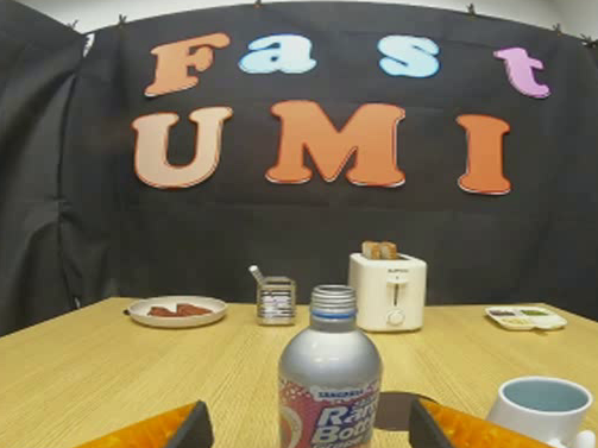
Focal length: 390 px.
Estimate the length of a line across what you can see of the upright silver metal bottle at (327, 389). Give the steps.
Real span ≈ 6.1 cm
Edge pixels: (278, 389), (379, 389)
Apparent span = 379 − 278 = 101 px
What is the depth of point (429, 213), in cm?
90.6
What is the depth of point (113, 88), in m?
0.94
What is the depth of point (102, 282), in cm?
101.7
